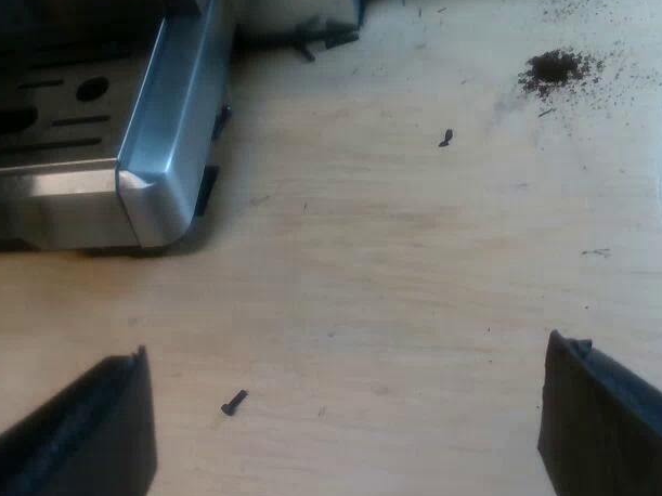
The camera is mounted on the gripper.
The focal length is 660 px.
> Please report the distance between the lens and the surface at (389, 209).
34.9 cm
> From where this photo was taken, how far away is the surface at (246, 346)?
32.2 cm
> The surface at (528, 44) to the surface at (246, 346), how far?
24.2 cm
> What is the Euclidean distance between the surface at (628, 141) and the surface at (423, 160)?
10.5 cm
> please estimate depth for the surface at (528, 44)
39.5 cm
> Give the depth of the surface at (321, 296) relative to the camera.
32.8 cm
